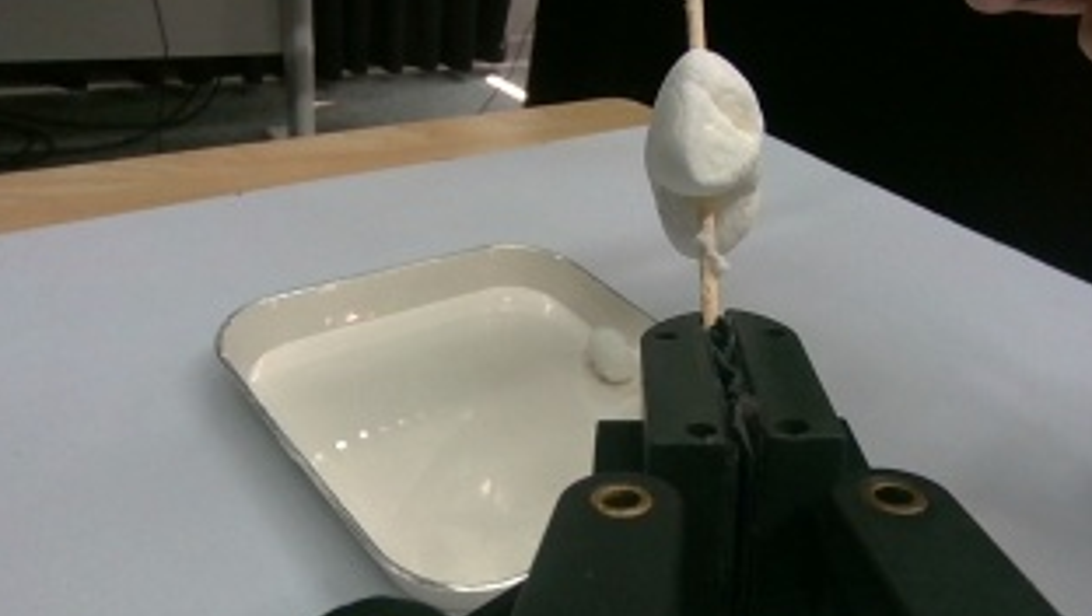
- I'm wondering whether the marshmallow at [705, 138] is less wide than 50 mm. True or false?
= True.
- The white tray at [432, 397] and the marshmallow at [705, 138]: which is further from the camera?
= white tray
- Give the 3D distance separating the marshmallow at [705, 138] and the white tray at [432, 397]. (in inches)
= 7.1
